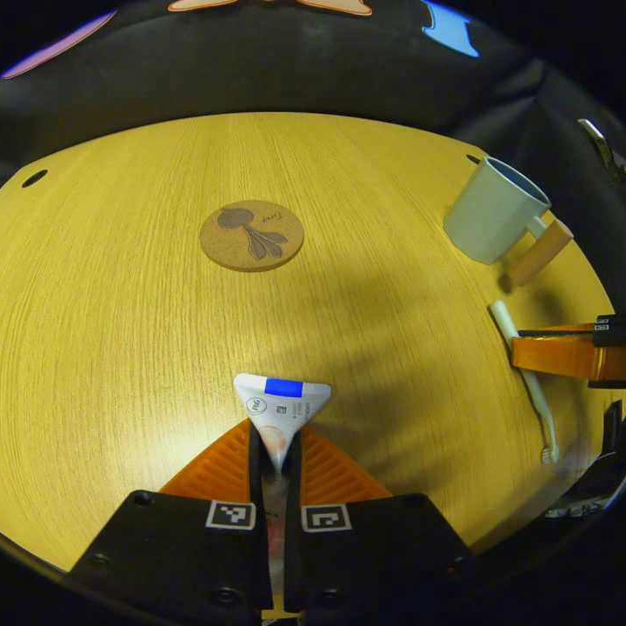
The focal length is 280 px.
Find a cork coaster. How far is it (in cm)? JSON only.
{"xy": [251, 233], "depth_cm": 20.9}
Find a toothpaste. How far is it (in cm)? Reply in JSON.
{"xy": [283, 402], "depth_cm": 13.0}
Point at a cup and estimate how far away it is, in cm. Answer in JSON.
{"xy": [502, 203], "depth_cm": 15.0}
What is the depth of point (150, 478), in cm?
12.5
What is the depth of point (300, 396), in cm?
13.1
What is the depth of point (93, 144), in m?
0.305
